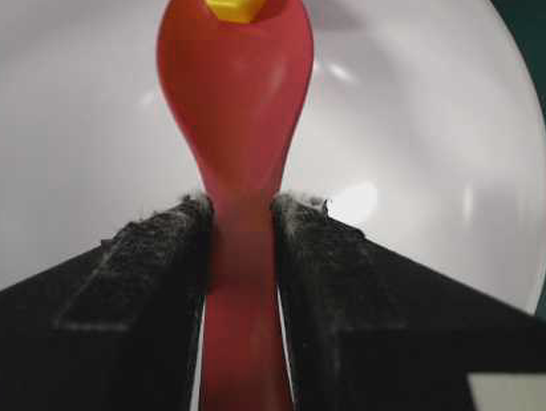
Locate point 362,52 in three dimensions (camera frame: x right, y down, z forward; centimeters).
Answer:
(2.4, -4.1, 23.0)

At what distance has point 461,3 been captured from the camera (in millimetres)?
187

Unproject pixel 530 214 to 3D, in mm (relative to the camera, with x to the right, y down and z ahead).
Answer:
(56, 2, 189)

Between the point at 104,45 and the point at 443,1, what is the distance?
0.095 meters

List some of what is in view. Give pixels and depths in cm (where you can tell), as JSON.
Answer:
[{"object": "spoon", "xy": [234, 101]}, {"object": "bowl", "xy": [7, 115], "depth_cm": 22.8}]

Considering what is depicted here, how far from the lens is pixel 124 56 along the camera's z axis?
239mm

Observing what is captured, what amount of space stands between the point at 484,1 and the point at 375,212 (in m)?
0.074

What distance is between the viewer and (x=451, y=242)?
0.220 metres

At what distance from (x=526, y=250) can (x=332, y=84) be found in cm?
7.6

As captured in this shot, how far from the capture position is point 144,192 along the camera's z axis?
24.8 centimetres

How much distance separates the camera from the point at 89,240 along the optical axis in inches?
9.62

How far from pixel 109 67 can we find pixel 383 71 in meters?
0.076

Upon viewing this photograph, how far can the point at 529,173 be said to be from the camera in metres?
0.188

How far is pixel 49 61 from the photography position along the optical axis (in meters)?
0.230

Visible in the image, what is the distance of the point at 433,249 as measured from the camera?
22.5 centimetres
